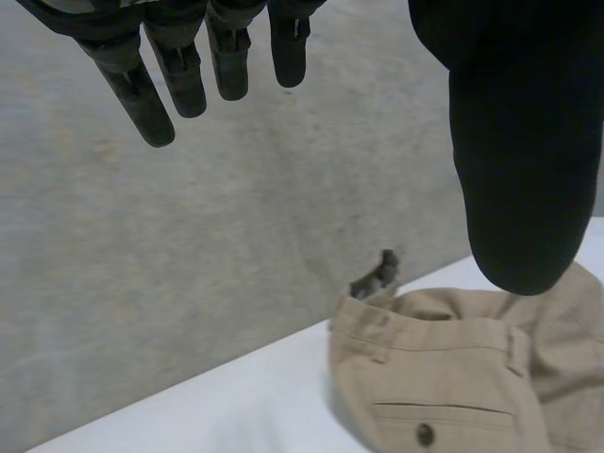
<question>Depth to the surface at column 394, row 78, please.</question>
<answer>Close to 0.739m.</answer>
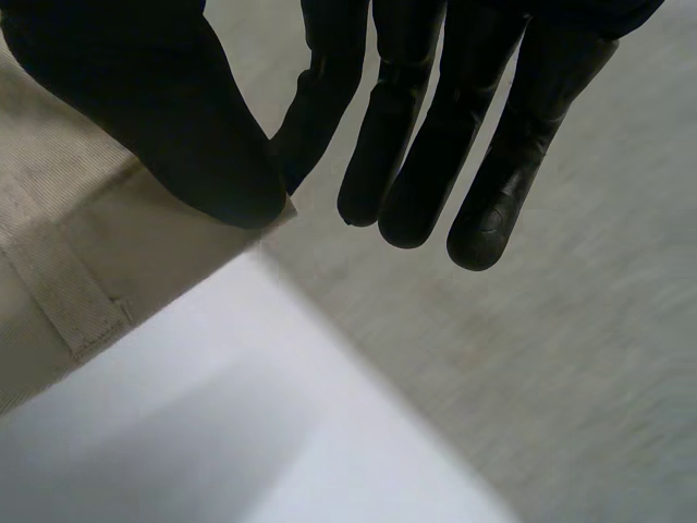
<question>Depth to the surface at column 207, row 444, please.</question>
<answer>Close to 0.386m.</answer>
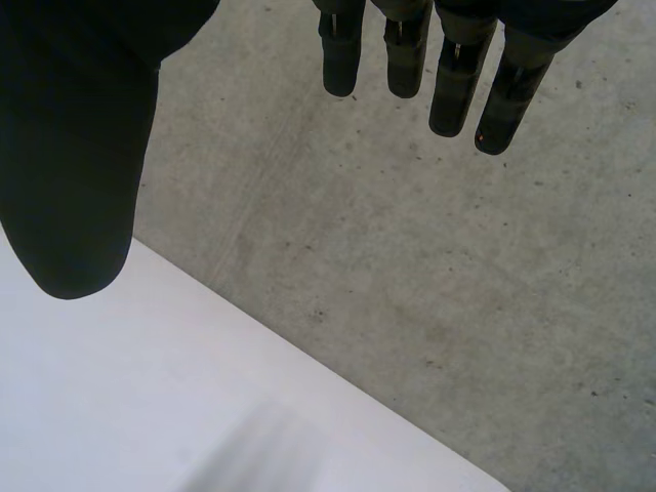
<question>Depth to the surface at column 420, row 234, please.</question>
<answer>Close to 0.665m.</answer>
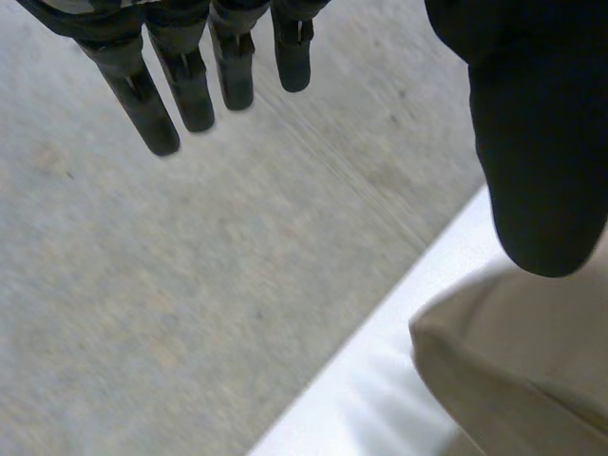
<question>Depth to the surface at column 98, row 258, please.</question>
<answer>Close to 0.427m.</answer>
